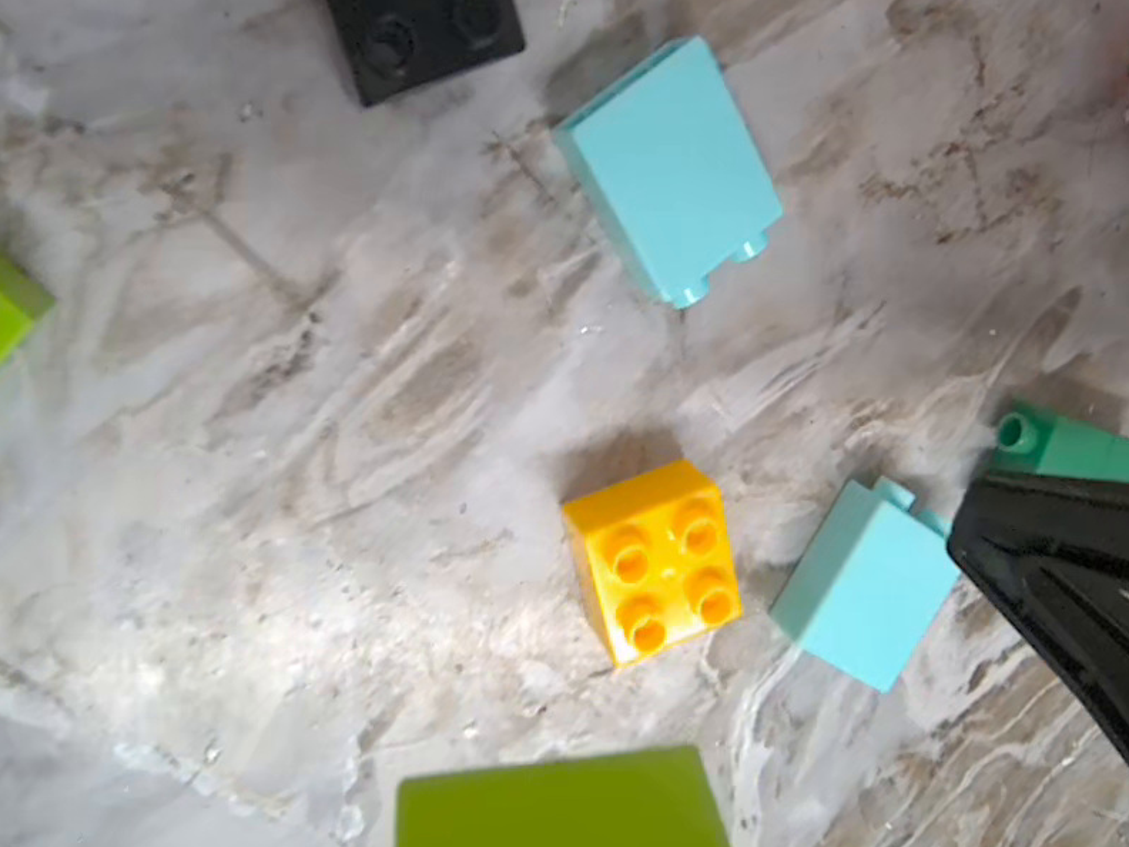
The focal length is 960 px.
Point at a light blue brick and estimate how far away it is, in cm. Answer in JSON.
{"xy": [660, 151], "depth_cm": 18.8}
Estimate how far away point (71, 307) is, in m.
0.179
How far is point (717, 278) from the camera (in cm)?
21.6
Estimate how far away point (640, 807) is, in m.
0.094
